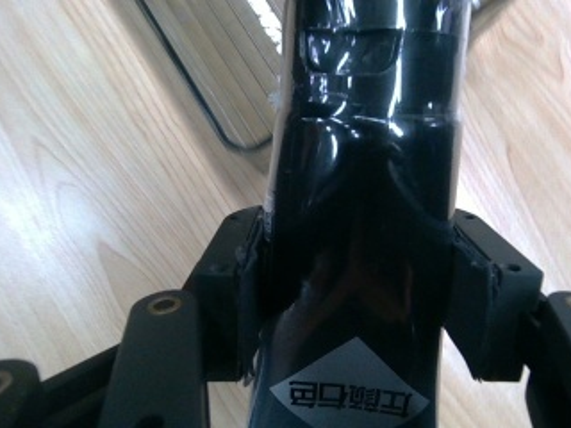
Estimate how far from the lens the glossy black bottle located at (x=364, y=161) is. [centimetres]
Around 7.1 cm
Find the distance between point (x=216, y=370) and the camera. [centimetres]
Around 7.4 cm
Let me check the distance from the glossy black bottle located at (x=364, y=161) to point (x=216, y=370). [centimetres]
Around 4.8 cm
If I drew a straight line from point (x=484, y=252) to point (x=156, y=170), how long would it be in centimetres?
Around 19.9 cm
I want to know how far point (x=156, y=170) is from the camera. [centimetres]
Around 23.2 cm
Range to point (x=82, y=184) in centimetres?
Around 23.6 cm
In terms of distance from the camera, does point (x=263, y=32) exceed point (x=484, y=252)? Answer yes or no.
Yes
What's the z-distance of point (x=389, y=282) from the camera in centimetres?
Around 7.3 cm
